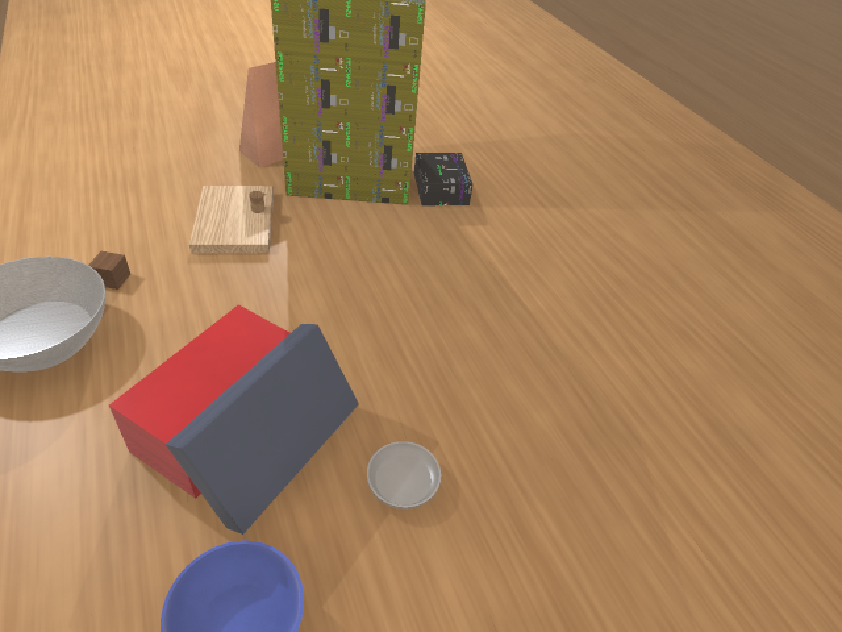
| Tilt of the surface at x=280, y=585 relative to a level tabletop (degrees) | 47° |
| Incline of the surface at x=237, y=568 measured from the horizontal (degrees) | 47° |
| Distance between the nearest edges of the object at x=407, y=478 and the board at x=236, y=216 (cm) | 28.5 cm |
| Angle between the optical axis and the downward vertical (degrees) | 46° |
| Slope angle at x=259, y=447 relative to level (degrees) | 60° |
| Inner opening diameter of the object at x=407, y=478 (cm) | 5.5 cm |
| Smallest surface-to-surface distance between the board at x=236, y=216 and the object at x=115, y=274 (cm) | 6.4 cm |
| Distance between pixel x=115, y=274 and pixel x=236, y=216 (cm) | 14.9 cm |
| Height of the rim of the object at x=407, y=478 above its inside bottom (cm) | 0.9 cm |
